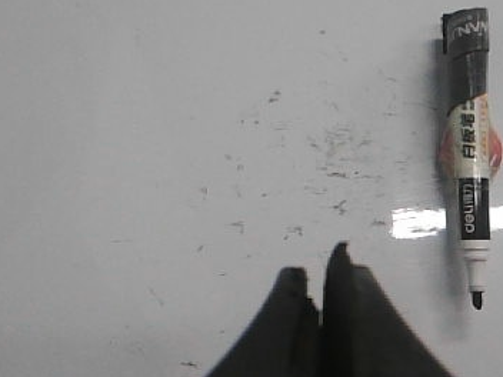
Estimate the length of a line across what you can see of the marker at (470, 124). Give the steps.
Physical size ≈ 13.0 cm
Opposite edges: (470, 9), (470, 293)
Size in the image = 293 - 9 = 284 px
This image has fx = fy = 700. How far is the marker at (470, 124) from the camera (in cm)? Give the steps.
Distance = focal length × physical size / size in the image = 700 × 13.0 / 284 = 32.0 cm
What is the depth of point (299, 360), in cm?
9.4
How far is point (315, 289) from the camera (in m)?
0.337
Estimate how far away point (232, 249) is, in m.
0.339
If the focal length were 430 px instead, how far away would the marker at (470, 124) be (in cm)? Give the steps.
Distance = focal length × physical size / size in the image = 430 × 13.0 / 284 = 19.7 cm
